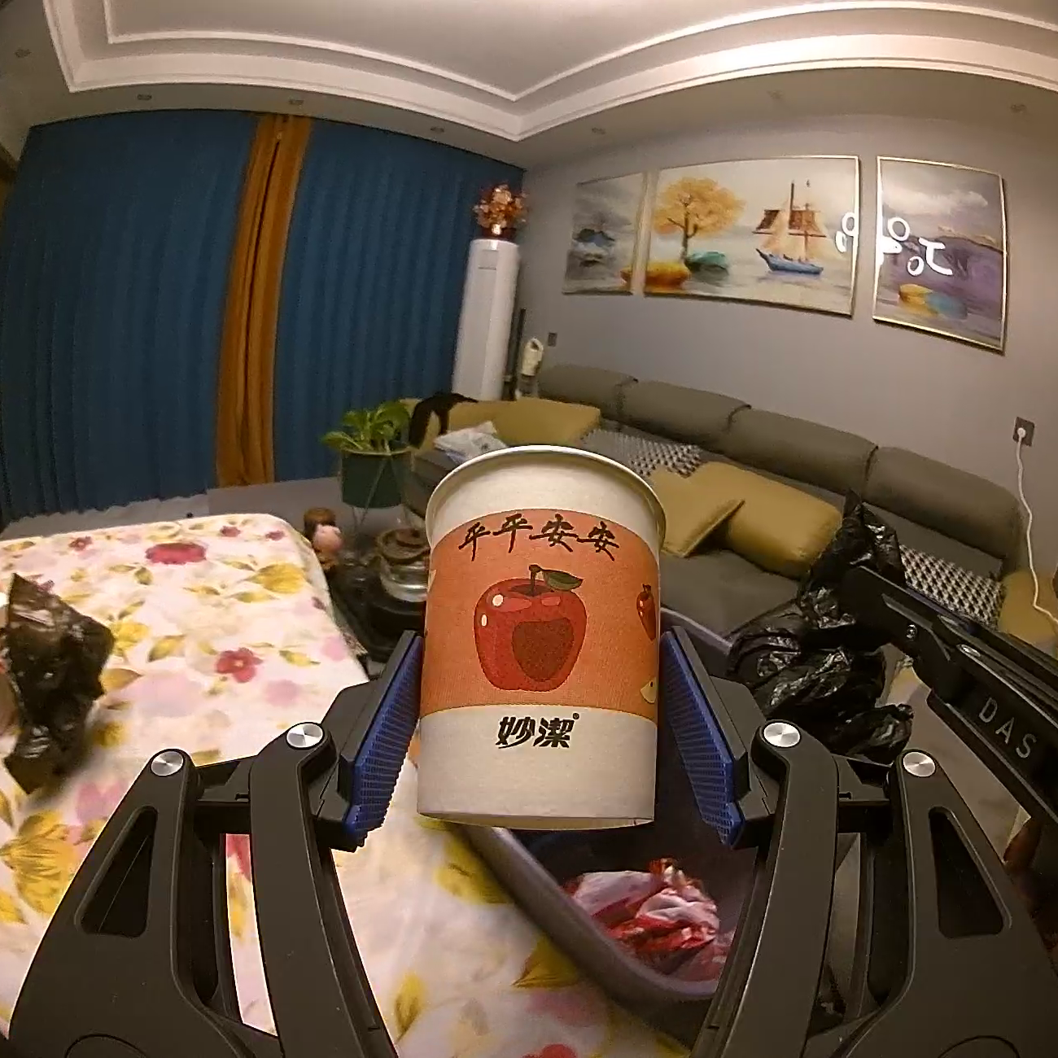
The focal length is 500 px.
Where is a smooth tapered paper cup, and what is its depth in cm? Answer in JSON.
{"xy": [539, 696], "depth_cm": 8.6}
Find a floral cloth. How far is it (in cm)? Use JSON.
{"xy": [231, 648], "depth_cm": 32.0}
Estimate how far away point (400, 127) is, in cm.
232.6
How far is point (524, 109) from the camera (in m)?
2.35
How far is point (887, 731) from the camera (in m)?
0.14
